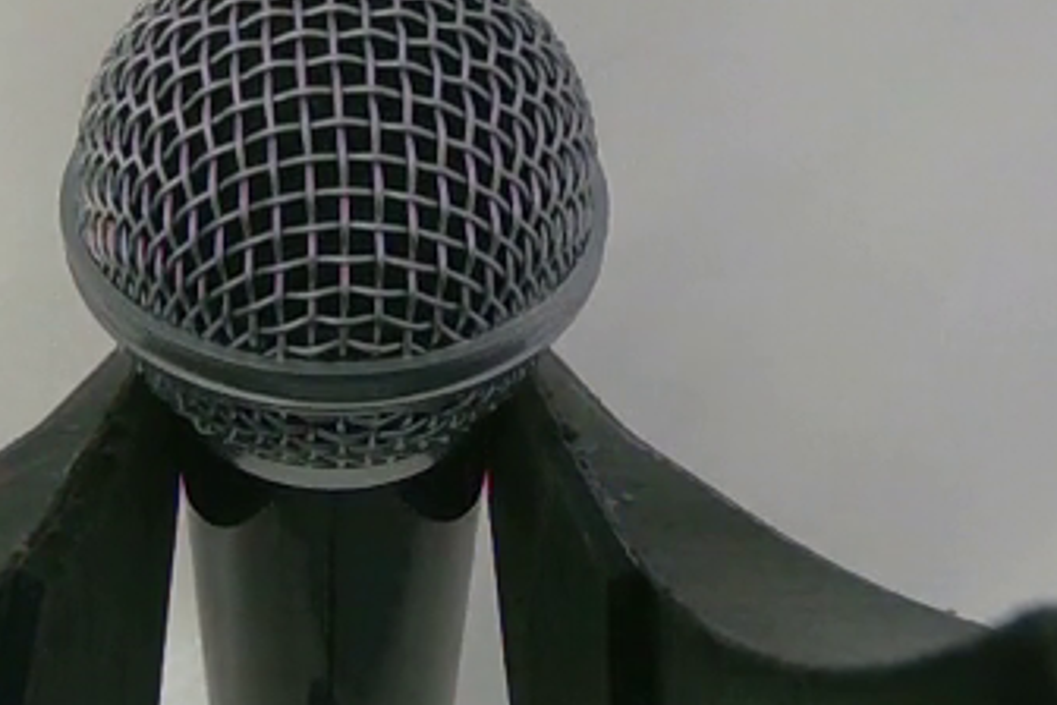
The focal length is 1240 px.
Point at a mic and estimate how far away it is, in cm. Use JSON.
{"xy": [335, 180], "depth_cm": 10.0}
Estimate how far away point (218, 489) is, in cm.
12.9
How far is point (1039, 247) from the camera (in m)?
0.295
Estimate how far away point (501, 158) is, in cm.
10.5
